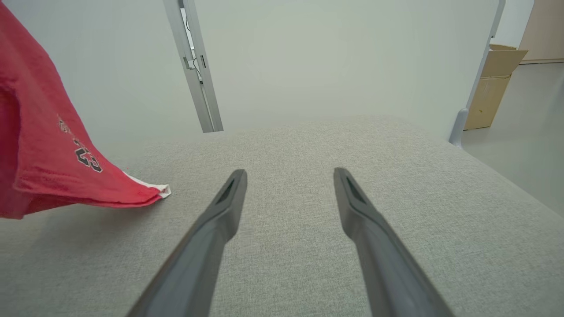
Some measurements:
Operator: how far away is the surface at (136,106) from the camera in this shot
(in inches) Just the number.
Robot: 28.8
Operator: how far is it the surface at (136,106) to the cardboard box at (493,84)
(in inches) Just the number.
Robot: 67.8
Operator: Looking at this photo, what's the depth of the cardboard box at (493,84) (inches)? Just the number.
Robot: 45.0
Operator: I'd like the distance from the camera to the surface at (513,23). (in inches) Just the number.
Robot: 90.0
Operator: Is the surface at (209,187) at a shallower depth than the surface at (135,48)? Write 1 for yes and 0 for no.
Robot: 1
